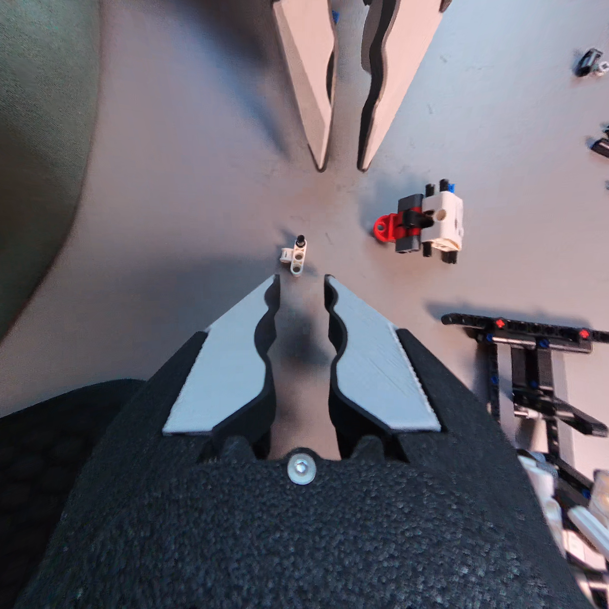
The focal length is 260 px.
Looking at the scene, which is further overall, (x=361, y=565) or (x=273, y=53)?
(x=273, y=53)

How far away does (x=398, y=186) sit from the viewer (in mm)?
169

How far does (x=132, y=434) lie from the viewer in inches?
2.42

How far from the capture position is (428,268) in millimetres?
165

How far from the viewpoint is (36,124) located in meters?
0.132

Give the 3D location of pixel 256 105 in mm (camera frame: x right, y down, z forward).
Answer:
(-33, -135, 173)

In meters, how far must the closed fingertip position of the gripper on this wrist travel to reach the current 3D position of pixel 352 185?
0.074

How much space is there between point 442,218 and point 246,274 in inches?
4.63

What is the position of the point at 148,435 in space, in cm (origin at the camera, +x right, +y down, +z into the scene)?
(-3.7, 3.1, 6.1)

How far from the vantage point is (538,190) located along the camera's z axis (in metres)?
0.169

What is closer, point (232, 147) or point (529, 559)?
point (529, 559)

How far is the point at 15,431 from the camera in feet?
0.445

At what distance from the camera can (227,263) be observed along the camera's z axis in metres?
0.164

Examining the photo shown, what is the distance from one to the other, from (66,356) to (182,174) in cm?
13.6

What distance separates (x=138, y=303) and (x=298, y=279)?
10.2 cm

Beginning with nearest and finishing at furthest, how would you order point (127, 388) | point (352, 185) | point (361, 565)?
point (361, 565), point (127, 388), point (352, 185)

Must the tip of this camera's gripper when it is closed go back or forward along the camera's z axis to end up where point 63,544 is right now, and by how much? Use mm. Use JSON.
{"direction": "back", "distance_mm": 108}

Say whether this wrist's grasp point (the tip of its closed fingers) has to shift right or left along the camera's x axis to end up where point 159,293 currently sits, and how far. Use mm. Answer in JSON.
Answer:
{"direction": "left", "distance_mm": 92}

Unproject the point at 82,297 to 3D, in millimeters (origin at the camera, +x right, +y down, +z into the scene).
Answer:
(-140, -5, 162)

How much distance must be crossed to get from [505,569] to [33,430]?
0.201m

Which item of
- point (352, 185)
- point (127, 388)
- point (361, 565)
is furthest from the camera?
point (352, 185)

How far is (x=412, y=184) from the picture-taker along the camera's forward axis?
16.9cm

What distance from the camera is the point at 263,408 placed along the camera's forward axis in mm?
71

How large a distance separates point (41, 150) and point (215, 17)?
14.7cm

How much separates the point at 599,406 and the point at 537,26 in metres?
0.259

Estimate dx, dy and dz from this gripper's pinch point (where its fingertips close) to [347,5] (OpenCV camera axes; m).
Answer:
(0.030, -0.195, 0.026)
